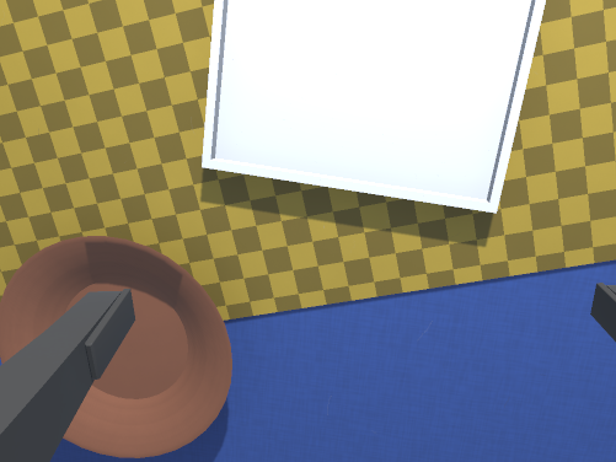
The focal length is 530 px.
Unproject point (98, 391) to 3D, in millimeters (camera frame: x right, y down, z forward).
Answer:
(-138, 106, 356)

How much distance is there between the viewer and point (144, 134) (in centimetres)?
30.9

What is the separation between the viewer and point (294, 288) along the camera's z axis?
0.323 m

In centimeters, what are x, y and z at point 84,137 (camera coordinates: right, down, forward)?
(-13.1, -5.5, 31.4)

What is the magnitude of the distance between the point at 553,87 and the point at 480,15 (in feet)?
0.179

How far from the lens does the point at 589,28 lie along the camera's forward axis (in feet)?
0.862

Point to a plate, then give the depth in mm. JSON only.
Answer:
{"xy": [153, 360], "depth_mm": 345}

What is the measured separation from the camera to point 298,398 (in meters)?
0.345

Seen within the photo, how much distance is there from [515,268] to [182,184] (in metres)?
0.200

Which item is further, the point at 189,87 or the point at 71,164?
the point at 71,164

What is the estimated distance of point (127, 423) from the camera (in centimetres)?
35.2

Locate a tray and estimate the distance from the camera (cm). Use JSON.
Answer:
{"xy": [375, 55], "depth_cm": 27.7}

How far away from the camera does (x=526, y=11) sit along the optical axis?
0.262 metres

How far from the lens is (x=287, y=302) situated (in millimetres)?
326

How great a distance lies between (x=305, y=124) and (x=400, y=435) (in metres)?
0.207

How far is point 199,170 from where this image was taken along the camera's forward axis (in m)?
0.310

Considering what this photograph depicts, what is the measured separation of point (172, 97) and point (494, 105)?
17.8cm
